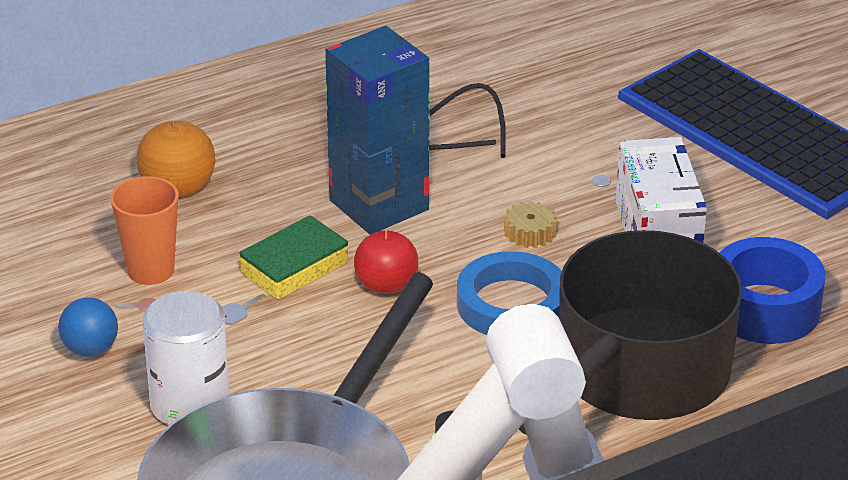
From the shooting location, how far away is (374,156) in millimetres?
2368

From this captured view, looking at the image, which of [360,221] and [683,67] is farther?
[683,67]

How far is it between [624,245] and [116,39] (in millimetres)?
1755

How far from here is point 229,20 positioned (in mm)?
3902

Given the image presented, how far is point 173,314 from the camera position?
7.042 feet

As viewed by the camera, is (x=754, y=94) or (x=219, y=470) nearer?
(x=219, y=470)

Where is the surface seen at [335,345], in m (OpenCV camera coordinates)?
(-0.085, 0.102, 2.284)

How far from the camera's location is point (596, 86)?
104.12 inches

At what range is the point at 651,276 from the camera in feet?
7.550

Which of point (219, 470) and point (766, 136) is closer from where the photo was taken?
point (219, 470)

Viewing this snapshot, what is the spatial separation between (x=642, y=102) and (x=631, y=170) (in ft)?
0.759

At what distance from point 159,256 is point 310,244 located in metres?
0.151

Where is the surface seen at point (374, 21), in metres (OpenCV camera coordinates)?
(-0.058, -0.254, 2.753)

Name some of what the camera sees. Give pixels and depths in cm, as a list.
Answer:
- box [378, 128]: 235.2 cm

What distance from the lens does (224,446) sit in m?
2.156

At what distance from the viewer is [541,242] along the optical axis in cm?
240.8

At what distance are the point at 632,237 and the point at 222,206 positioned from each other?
45.3 centimetres

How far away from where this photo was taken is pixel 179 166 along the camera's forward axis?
7.965ft
